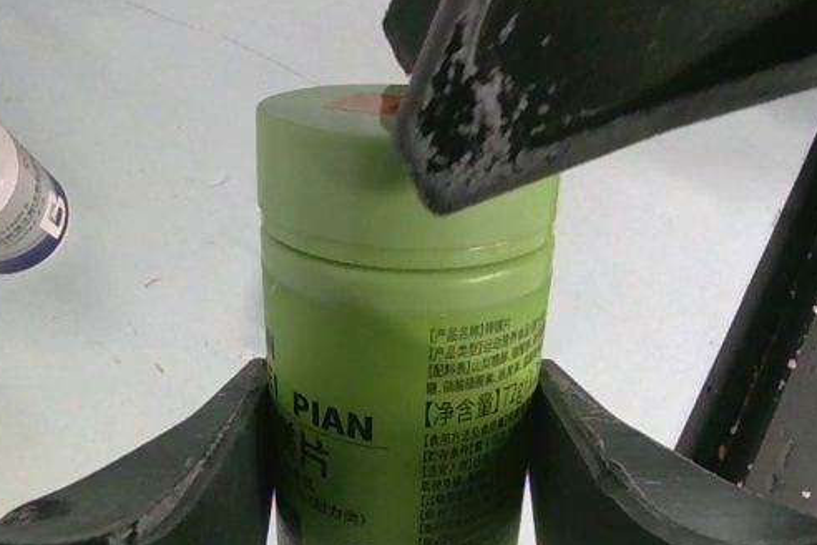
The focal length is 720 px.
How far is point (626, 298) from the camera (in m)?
0.34
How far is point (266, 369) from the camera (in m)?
0.14
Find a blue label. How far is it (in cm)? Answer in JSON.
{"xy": [53, 221], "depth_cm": 29.2}
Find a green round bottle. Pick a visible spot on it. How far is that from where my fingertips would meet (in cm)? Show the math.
Where the fingertips would meet: at (411, 378), depth ≈ 14.9 cm
Green round bottle: at (404, 386), depth ≈ 10.9 cm
Ahead = object depth - fingertip depth = 10.9 - 14.9 = -4.0 cm
Right of the fingertips ≈ -0.1 cm
Down from the fingertips ≈ -0.4 cm
Straight-line distance = √(ahead² + right² + down²) = √((-4.0)² + (-0.1)² + (-0.4)²) = 4.0 cm
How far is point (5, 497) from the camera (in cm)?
28.6
